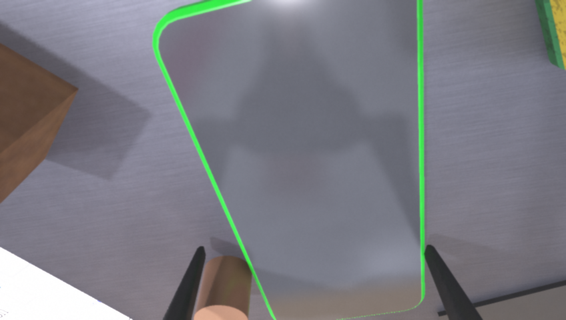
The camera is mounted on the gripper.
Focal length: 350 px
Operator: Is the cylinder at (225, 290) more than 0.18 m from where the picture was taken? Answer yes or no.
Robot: no
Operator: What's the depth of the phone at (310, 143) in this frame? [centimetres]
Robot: Maybe 11.2 cm.
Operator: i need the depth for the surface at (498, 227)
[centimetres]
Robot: Approximately 14.6 cm.
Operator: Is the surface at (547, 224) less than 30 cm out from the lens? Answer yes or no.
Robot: yes
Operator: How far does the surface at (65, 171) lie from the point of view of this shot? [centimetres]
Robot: It's roughly 12.8 cm from the lens.
